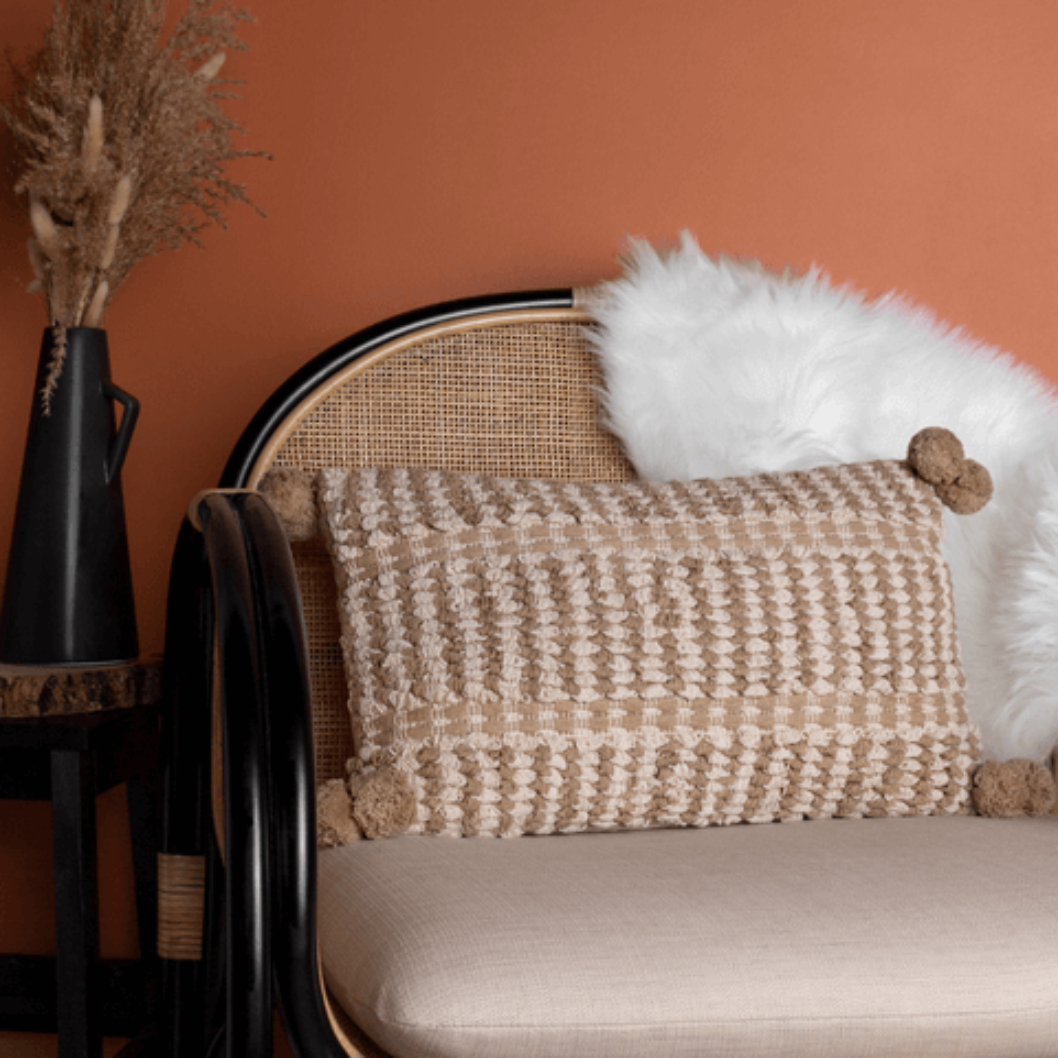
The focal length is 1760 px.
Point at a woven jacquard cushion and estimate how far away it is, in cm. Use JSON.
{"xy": [649, 647], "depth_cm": 139.7}
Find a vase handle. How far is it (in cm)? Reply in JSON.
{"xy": [122, 430], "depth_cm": 158.9}
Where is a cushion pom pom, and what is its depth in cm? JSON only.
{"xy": [949, 469], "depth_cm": 151.7}
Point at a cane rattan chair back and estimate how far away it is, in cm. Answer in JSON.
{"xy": [441, 425], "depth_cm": 162.7}
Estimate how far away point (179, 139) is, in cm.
158.5
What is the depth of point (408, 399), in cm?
162.3
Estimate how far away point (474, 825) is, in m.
1.360
